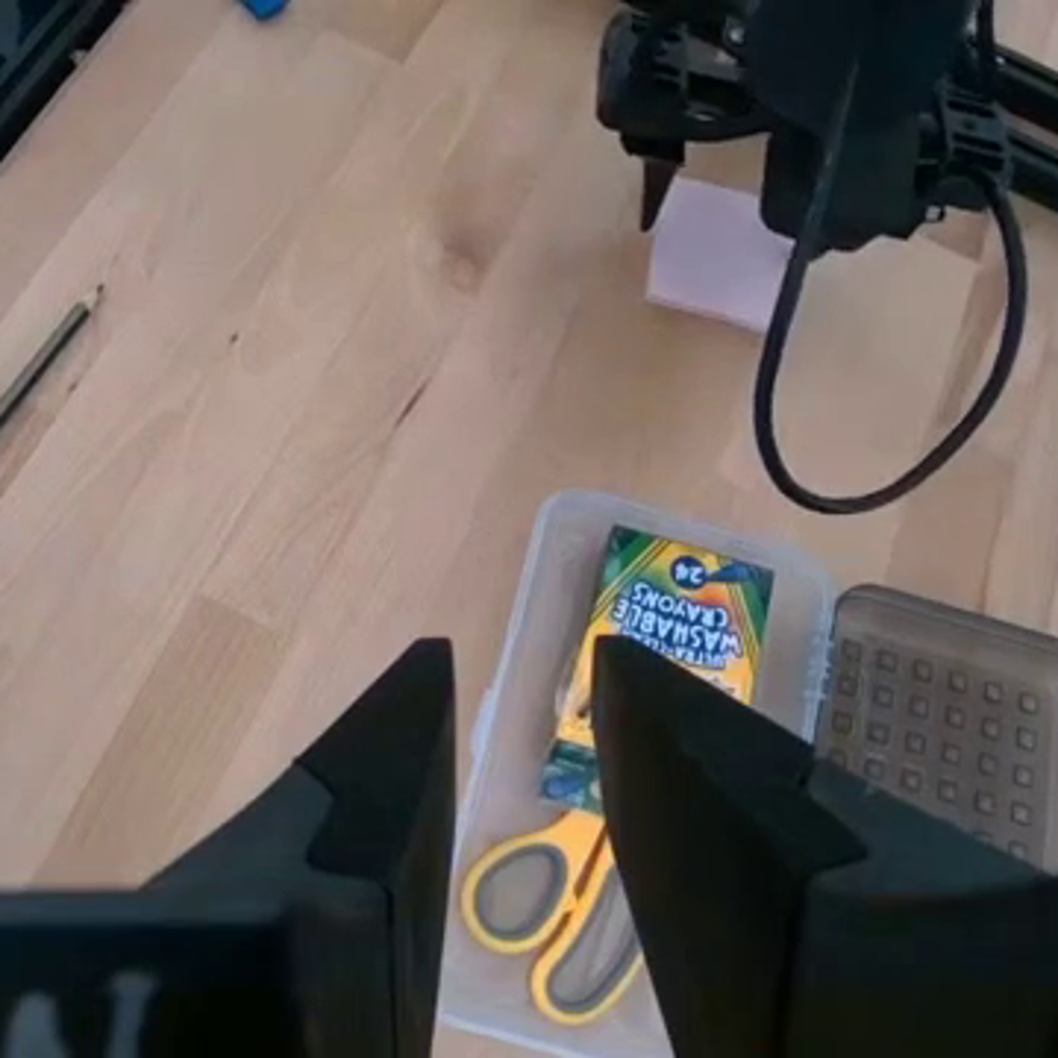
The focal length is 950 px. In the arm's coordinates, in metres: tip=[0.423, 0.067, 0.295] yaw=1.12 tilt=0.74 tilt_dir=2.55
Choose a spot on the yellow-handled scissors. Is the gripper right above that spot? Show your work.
Yellow-handled scissors: pixel (545, 900)
Going straight down, the gripper lands at: (366, 840)
Gap right in the image ≈ 0.074 m
Gap up in the image ≈ -0.023 m
Image right, in the arm's axes = (cos(yaw), sin(yaw)) = (cos(1.12), sin(1.12)) = (0.436, 0.900)
Image up, in the arm's axes = (-sin(yaw), cos(yaw)) = (-0.900, 0.436)
Move = gap right × image right + gap up × image up = 0.074 × (0.436, 0.900) + (-0.023) × (-0.900, 0.436) = (0.053, 0.057) m
New position = tip + move = (0.423, 0.067) + (0.053, 0.057) = (0.476, 0.124) m
Distance to move = √(0.053² + 0.057²) = 0.078 m
Lined up (within 0.02 m)? 0.078 ≥ 0.02, so no
